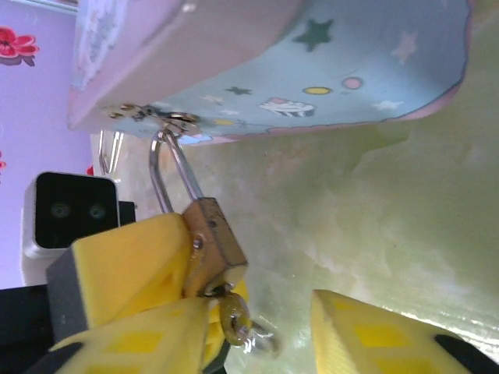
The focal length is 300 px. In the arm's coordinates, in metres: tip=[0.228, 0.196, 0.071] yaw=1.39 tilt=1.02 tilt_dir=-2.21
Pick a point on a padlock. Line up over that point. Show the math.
Padlock: pixel (212, 242)
Going straight down, the gripper lands at: (257, 306)
Gap right in the image ≈ -0.002 m
Gap up in the image ≈ 0.022 m
Image right, in the arm's axes = (cos(yaw), sin(yaw)) = (cos(1.39), sin(1.39)) = (0.180, 0.984)
Image up, in the arm's axes = (-sin(yaw), cos(yaw)) = (-0.984, 0.180)
Move = gap right · image right + gap up · image up = -0.002 · (0.180, 0.984) + 0.022 · (-0.984, 0.180) = (-0.022, 0.002) m
Goal = tip + move = (0.228, 0.196) + (-0.022, 0.002) = (0.206, 0.198) m
Distance to move = √((-0.022)² + 0.002²) = 0.022 m
Lined up already (within 0.02 m)? 0.022 ≥ 0.02, so no
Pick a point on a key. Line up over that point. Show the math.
Key: pixel (231, 318)
Going straight down, the gripper lands at: (257, 306)
Gap right in the image ≈ -0.004 m
Gap up in the image ≈ -0.003 m
Image right, in the arm's axes = (cos(yaw), sin(yaw)) = (cos(1.39), sin(1.39)) = (0.180, 0.984)
Image up, in the arm's axes = (-sin(yaw), cos(yaw)) = (-0.984, 0.180)
Move = gap right · image right + gap up · image up = -0.004 · (0.180, 0.984) + (-0.003) · (-0.984, 0.180) = (0.002, -0.004) m
Goal = tip + move = (0.228, 0.196) + (0.002, -0.004) = (0.230, 0.192) m
Distance to move = √(0.002² + (-0.004)²) = 0.004 m
Lined up already (within 0.02 m)? 0.004 < 0.02, so yes
